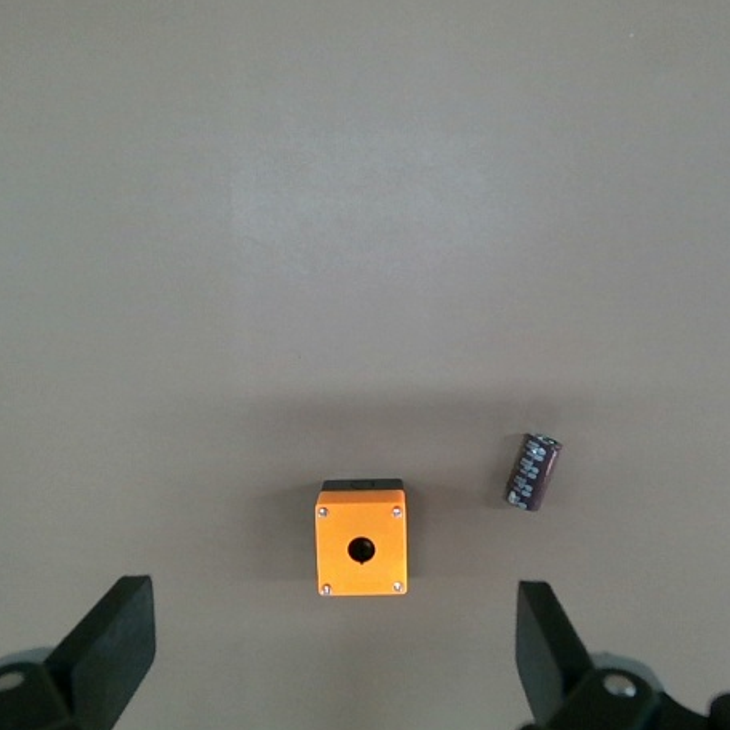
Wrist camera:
The camera is separated from the orange cube seen at (364, 540) by 50.8 cm.
